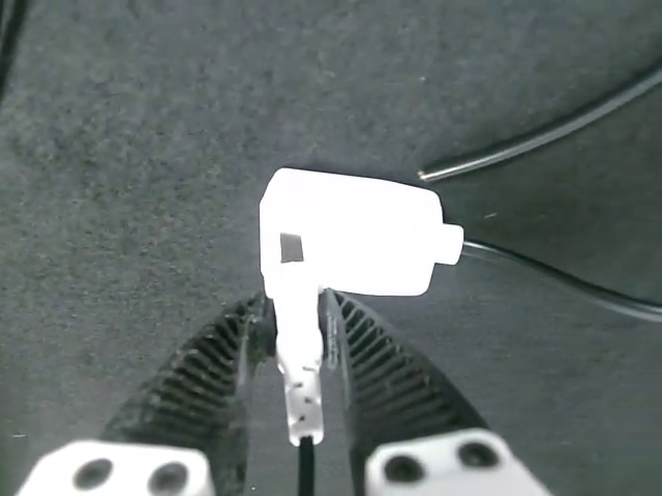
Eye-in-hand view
Looking through the camera, the held plug at (300, 381) is about 4.8 in away.
Looking through the camera, the socket at (353, 234) is about 5.0 in away.
Looking through the camera, the spot at pixel (174, 134) is about 4.8 in away.
Looking through the camera, the spot at pixel (55, 390) is about 7.4 in away.
Looking through the camera, the spot at pixel (544, 37) is about 4.1 in away.
Looking through the camera, the spot at pixel (553, 259) is about 5.4 in away.
In this image, the depth of the spot at pixel (288, 324) is roughly 4.8 in.
The distance from the socket at (353, 234) to the held plug at (300, 381) is 1.6 in.
